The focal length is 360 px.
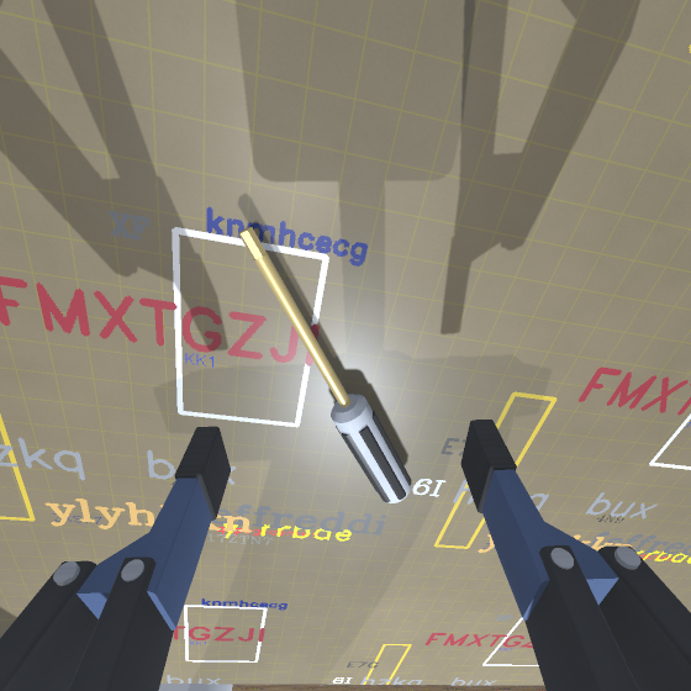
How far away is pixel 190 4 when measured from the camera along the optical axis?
0.100 metres

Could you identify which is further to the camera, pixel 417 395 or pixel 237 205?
pixel 417 395

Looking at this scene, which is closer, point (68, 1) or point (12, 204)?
point (68, 1)

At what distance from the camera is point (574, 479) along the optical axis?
208mm

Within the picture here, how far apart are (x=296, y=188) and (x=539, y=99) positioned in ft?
0.273

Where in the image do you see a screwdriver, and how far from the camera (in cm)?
(347, 407), 15.6 cm

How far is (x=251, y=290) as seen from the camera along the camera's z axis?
0.141 meters

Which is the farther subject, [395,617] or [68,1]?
[395,617]

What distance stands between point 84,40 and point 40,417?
150 mm

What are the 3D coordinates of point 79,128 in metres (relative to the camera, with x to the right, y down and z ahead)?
(-0.083, -0.067, 0.112)

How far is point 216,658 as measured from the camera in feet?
0.946

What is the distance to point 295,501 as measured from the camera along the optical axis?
203 mm

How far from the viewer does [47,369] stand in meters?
0.153

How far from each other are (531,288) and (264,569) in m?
0.227

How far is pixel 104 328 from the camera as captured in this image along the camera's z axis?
145mm

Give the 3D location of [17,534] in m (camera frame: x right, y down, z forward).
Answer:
(-0.184, 0.106, 0.203)

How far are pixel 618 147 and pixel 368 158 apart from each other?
0.283 ft

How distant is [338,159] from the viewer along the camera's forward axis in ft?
0.396
